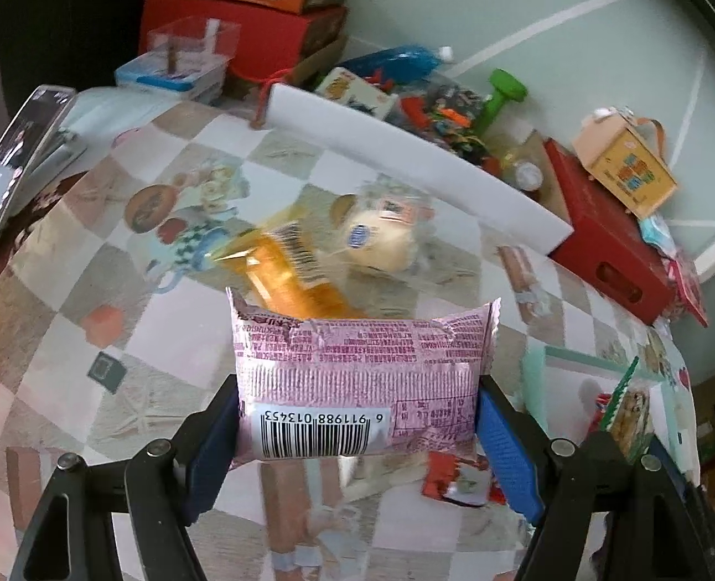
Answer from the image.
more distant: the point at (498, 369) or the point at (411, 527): point at (498, 369)
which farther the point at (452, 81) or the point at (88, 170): point at (452, 81)
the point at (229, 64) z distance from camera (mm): 398
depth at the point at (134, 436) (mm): 155
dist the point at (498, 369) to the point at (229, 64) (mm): 526
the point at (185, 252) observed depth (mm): 226
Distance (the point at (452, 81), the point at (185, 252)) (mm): 542
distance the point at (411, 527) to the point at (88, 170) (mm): 395
